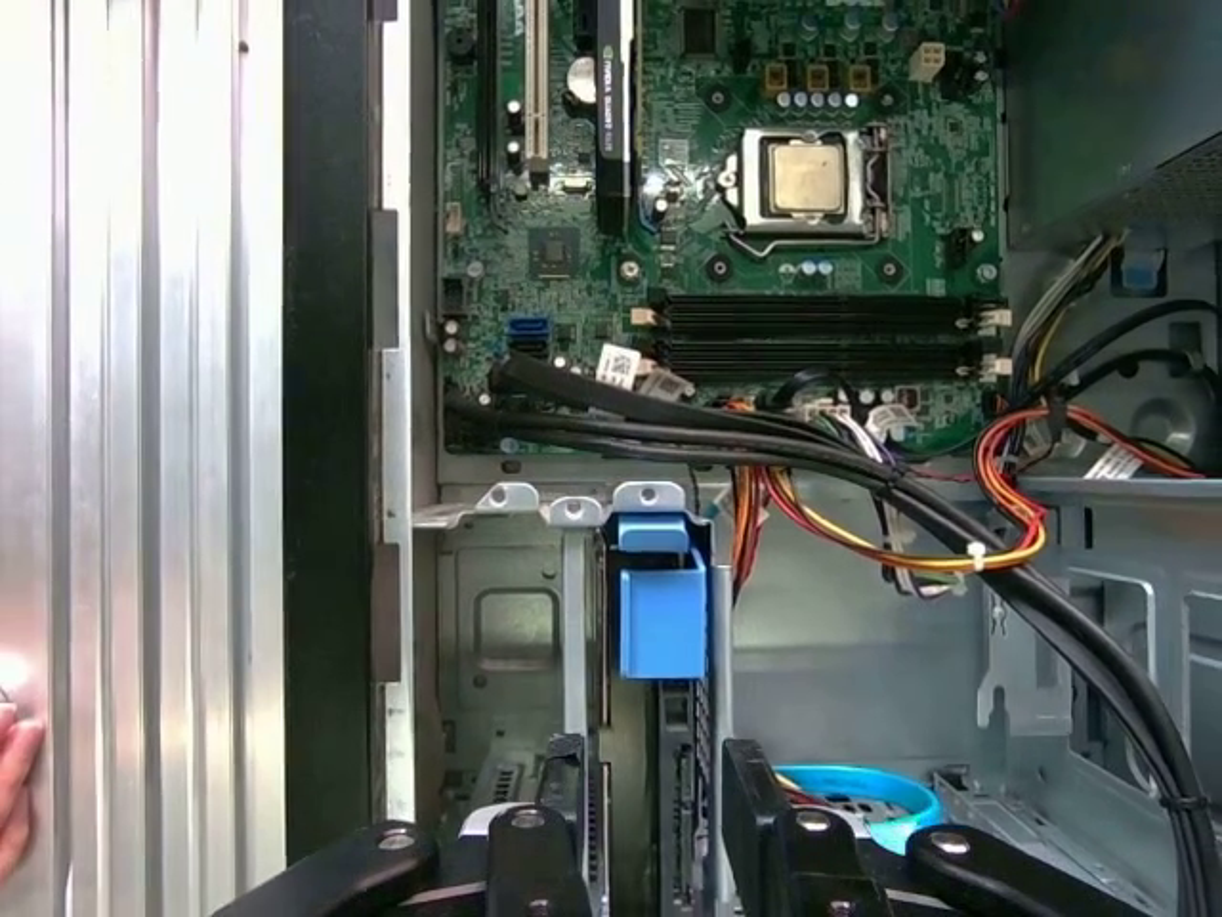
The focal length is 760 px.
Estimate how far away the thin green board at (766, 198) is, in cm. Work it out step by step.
Actual size ≈ 24.4 cm
Edges: (443, 198), (997, 198)
Size in pixels = 997 − 443 = 554 px
Distance from the camera = focal length × actual size / size in pixels = 760 × 24.4 / 554 = 33.5 cm
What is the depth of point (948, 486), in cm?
33.1
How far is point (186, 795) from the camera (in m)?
0.334
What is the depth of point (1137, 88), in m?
0.260
